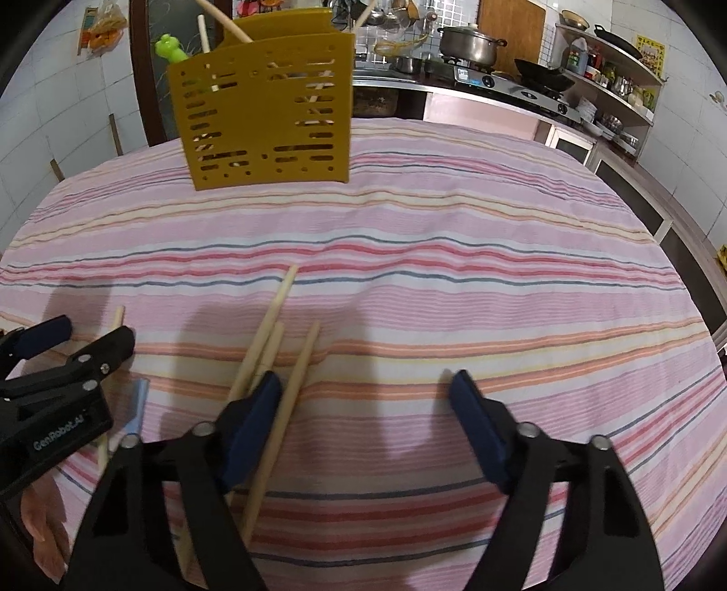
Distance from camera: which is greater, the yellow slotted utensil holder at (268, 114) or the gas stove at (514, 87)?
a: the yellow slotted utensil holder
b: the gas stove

b

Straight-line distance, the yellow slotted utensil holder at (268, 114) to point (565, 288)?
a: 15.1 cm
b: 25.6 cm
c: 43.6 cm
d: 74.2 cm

b

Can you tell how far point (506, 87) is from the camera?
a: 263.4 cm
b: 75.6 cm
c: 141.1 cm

b

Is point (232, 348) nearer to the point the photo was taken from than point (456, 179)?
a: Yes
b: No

a

